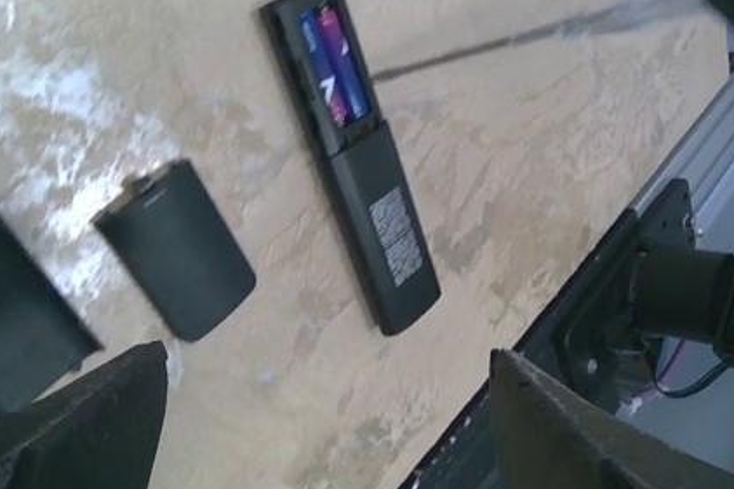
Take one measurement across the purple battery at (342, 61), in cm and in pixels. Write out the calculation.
Real size ~ 4.5 cm
Edges: (324, 6), (361, 117)
Size in pixels = sqrt((361 - 324)**2 + (117 - 6)**2) = 117 px
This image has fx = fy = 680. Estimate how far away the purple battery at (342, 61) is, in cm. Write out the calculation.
Distance from the camera = focal length * real size / size in pixels = 680 * 4.5 / 117 = 26.2 cm
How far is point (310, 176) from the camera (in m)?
0.276
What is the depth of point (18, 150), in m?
0.197
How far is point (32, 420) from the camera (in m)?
0.098
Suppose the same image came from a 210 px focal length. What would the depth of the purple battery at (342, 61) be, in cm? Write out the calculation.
Distance from the camera = focal length * real size / size in pixels = 210 * 4.5 / 117 = 8.1 cm
